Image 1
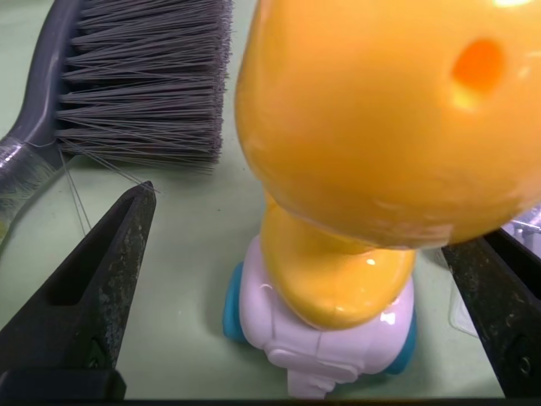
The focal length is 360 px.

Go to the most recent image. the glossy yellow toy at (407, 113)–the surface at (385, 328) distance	6.9 centimeters.
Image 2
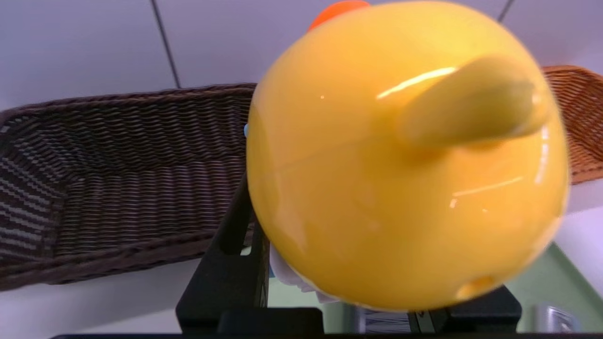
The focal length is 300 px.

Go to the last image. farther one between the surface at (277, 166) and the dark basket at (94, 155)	The dark basket at (94, 155).
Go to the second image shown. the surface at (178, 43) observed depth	31.5 centimeters.
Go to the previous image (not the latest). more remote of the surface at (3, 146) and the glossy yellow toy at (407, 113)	The surface at (3, 146).
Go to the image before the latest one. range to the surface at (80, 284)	8.0 centimeters.
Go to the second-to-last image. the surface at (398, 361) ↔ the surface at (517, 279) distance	3.9 centimeters.
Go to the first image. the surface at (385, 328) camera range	9.3 centimeters.
